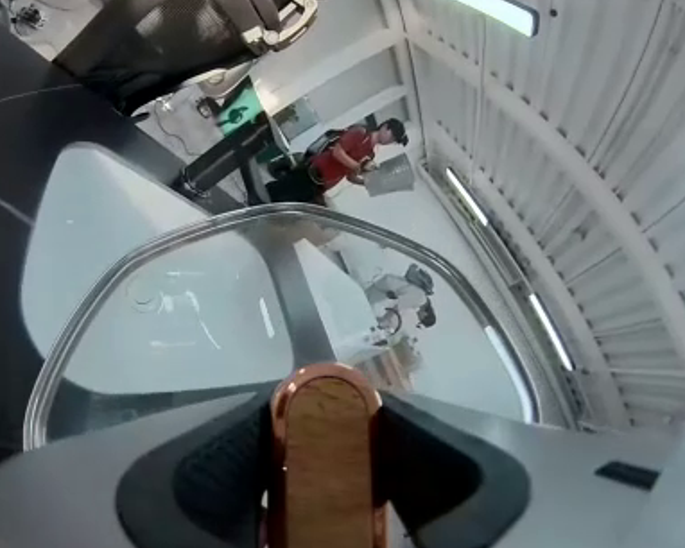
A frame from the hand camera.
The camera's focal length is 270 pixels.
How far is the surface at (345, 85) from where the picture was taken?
3.520m.
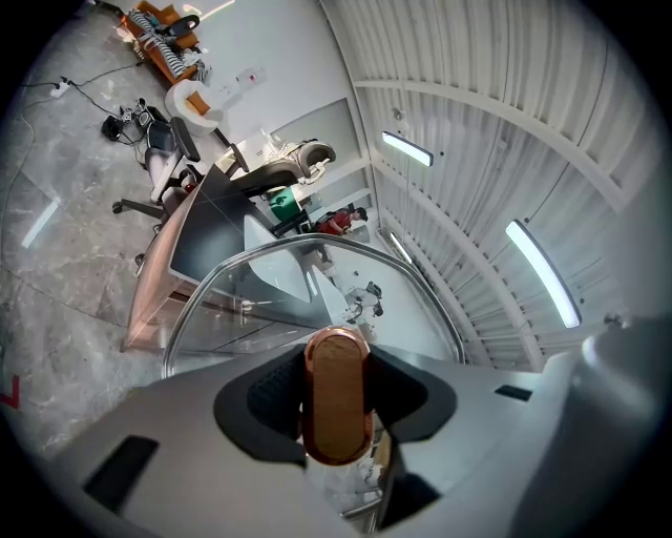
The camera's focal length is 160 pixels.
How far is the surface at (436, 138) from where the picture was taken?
1.655m.
